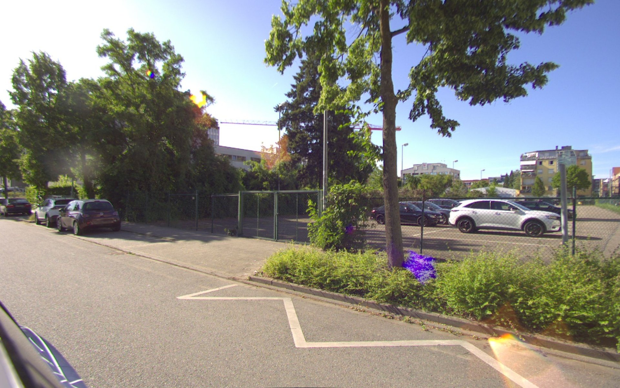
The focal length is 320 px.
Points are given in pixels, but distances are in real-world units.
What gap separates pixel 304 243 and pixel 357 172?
32119 millimetres

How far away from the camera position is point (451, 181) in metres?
75.2

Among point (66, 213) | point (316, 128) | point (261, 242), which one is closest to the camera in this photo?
point (261, 242)

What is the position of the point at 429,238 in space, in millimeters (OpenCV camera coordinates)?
(5177, 1845, 13394)

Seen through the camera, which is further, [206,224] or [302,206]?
[302,206]

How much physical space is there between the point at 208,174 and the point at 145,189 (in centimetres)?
471

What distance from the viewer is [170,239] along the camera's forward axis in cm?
1222

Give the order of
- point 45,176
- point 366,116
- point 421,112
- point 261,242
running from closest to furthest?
point 366,116
point 421,112
point 261,242
point 45,176

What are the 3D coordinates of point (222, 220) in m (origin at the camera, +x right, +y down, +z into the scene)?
(-6.27, 1.99, 24.43)

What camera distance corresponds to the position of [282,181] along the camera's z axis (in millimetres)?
30366

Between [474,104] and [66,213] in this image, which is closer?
[474,104]

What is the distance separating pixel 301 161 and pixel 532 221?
81.8 feet

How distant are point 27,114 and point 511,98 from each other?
82.4ft

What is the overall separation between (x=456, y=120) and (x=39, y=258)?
10632 mm

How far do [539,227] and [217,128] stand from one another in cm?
2261

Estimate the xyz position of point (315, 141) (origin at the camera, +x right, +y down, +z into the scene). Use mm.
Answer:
(1100, -5642, 36551)

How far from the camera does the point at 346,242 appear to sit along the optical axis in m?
9.30

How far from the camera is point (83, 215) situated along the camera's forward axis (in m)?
13.6

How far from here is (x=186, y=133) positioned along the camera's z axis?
790 inches

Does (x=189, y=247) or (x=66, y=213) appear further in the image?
(x=66, y=213)

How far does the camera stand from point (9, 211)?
2524cm

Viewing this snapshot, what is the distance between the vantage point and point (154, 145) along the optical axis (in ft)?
68.7

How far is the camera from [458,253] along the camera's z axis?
371 inches
